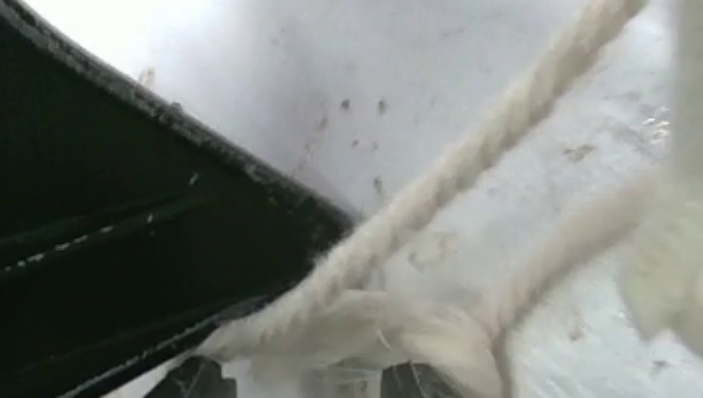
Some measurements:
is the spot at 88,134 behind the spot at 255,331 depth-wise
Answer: Nope.
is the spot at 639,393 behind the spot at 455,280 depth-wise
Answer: Nope.
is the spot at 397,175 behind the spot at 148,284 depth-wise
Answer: Yep.
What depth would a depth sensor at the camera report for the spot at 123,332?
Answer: About 5.4 inches.
